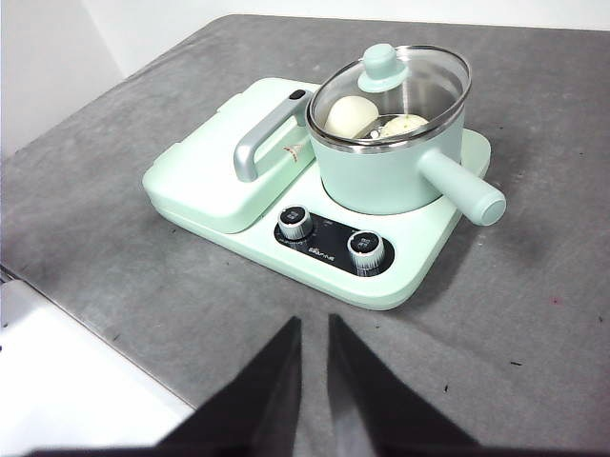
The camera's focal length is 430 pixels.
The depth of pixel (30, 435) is forty-one centimetres.
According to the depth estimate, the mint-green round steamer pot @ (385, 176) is forty centimetres from the camera.
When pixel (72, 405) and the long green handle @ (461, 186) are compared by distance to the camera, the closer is the long green handle @ (461, 186).
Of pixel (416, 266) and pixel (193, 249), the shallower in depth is pixel (416, 266).
